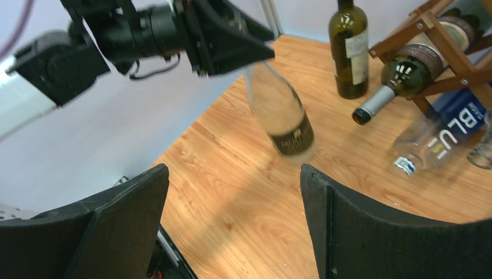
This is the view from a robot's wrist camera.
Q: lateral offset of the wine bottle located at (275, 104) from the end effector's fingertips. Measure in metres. right 0.054 m
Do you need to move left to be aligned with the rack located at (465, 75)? no
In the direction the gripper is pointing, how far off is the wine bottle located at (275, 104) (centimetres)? 20.2 cm
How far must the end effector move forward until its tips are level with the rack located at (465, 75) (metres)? 0.216 m
